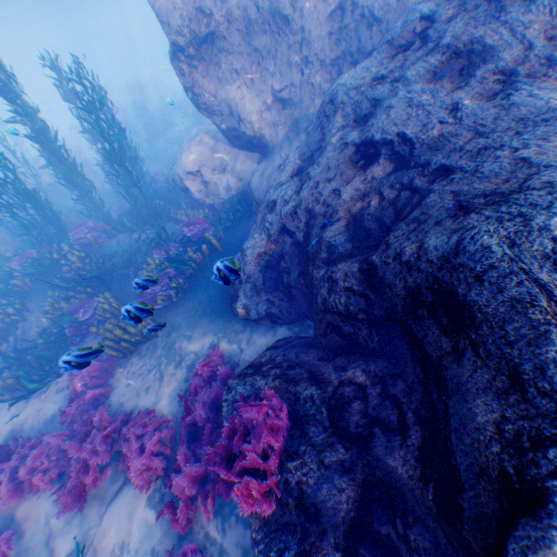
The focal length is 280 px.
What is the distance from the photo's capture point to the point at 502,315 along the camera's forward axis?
235cm

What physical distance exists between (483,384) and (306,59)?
395 inches

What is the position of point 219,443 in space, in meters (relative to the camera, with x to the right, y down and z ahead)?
(-0.79, 2.21, 3.73)

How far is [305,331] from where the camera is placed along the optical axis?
6.14 meters

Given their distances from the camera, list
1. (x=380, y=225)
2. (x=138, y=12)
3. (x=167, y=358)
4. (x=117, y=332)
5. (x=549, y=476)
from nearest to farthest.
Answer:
(x=549, y=476)
(x=380, y=225)
(x=167, y=358)
(x=117, y=332)
(x=138, y=12)

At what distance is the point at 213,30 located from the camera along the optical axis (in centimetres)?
846

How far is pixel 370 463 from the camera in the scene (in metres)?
3.47

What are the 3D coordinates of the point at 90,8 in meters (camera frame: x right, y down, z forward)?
(-29.16, -41.81, 43.09)

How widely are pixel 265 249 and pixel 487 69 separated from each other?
5.00m

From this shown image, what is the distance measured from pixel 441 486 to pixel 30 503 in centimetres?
764

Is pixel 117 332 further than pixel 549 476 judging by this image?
Yes

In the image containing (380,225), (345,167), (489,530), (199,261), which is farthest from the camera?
(199,261)

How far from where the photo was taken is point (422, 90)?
4777 mm

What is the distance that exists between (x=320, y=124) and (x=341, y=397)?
6205 millimetres

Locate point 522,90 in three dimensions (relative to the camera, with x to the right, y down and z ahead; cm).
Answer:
(326, -251, 372)

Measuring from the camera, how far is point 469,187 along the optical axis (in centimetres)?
337

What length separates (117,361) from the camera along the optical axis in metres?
7.69

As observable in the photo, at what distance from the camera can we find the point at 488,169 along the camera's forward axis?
338cm

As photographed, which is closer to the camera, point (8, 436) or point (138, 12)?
point (8, 436)

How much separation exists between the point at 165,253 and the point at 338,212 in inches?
236

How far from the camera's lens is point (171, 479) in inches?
193

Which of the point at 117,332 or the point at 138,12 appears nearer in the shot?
the point at 117,332

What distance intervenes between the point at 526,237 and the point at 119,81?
43654mm
